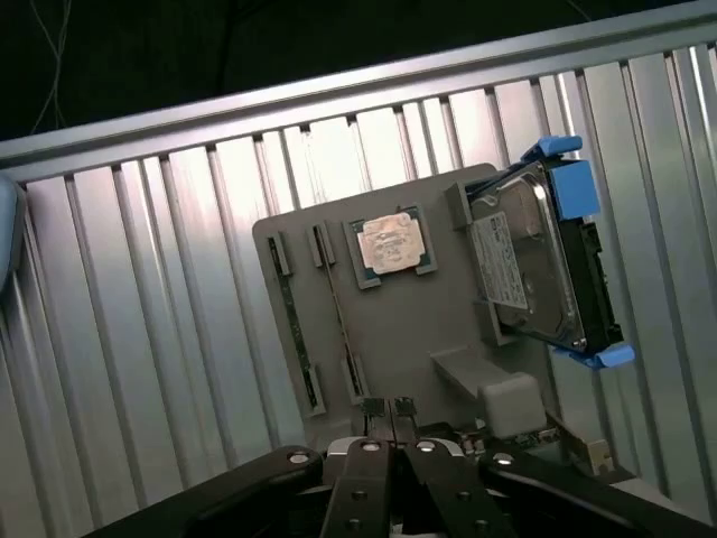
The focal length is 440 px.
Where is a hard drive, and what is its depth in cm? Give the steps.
Position in the image: (541, 269)
Edge pixels: (517, 170), (560, 346)
Size in the image = √((560 - 517)² + (346 - 170)²) = 181 px
Real size ≈ 10.1 cm
Depth = focal length · real size / size in the image = 440 · 10.1 / 181 = 24.6 cm
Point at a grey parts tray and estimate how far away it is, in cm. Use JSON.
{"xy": [364, 325], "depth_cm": 36.0}
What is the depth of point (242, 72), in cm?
113.6
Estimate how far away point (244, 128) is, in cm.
36.6
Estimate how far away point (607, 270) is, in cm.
37.6
